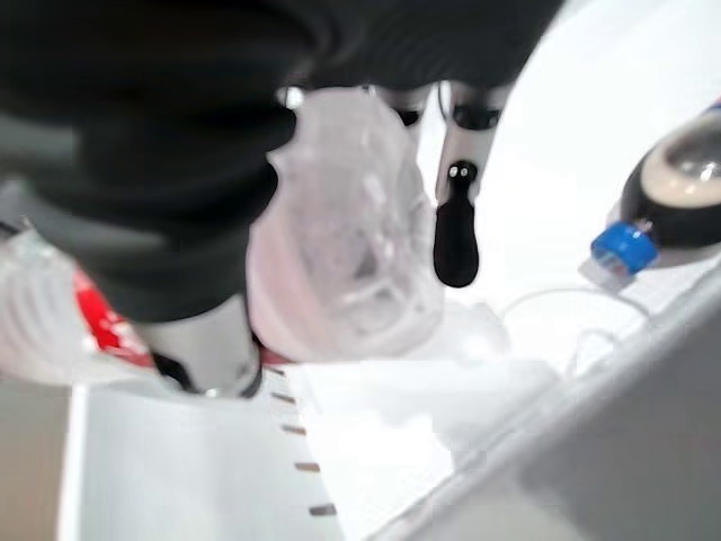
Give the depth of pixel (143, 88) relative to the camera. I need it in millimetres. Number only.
42
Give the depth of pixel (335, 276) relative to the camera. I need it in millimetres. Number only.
94
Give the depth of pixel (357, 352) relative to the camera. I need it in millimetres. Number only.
106
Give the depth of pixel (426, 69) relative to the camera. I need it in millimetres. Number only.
71
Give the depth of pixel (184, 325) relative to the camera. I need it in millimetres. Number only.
71
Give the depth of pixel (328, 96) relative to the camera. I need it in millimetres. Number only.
91
